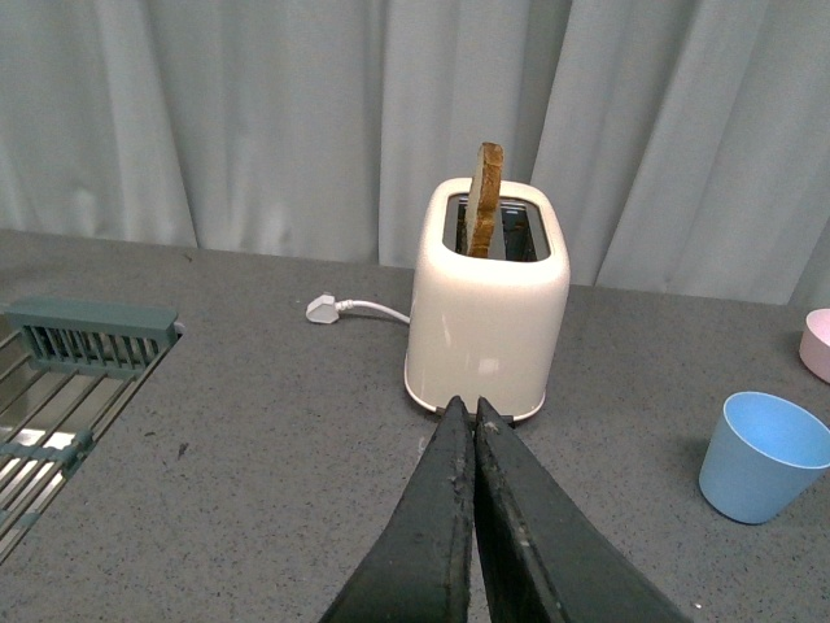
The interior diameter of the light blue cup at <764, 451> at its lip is 3 inches.
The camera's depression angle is 32 degrees.
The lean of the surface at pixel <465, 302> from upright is 4 degrees.
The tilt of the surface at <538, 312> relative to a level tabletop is 87 degrees.
